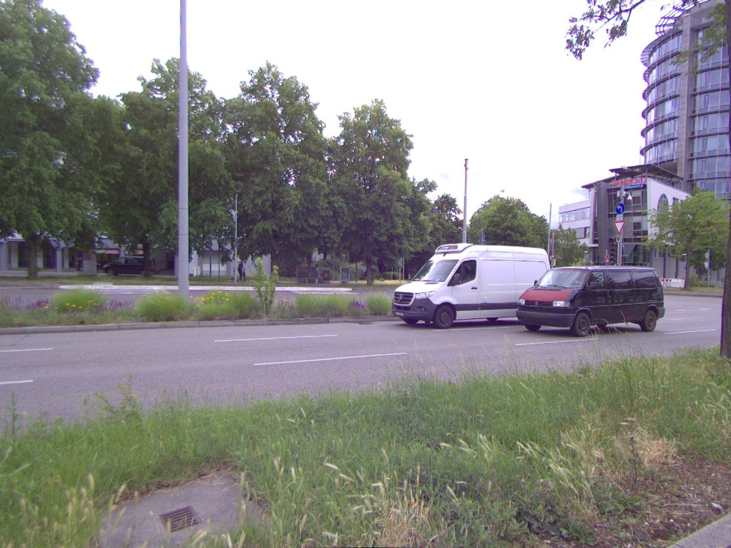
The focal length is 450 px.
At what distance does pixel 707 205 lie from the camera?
46.6m

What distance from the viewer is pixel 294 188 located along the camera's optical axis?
102 ft

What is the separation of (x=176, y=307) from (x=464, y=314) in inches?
341

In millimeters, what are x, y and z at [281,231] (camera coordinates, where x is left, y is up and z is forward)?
(5978, 2914, 32241)

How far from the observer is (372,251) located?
3717 centimetres

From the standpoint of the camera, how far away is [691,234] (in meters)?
48.8

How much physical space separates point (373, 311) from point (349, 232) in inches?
769

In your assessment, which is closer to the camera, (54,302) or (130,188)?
(54,302)

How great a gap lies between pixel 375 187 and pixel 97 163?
17892 millimetres

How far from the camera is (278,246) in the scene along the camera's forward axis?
113ft

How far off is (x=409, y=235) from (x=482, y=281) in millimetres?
22381

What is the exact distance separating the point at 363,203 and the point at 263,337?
2421 centimetres

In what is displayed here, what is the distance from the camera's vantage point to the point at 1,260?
46.0 metres

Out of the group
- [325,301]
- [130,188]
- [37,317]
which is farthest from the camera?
[130,188]

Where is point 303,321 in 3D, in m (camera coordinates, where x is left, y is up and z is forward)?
(1.92, -1.42, 13.91)

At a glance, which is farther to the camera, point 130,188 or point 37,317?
point 130,188

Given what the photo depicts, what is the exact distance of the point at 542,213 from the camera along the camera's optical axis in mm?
65830

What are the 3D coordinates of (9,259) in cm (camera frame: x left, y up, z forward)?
(3759, 150, 4801)

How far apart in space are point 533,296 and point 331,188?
2270cm

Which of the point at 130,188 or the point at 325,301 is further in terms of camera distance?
the point at 130,188

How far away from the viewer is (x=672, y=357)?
7.03m

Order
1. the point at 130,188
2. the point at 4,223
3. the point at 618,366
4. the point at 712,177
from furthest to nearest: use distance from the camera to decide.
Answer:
the point at 712,177 → the point at 130,188 → the point at 4,223 → the point at 618,366

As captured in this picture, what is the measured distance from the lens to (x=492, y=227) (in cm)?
6194
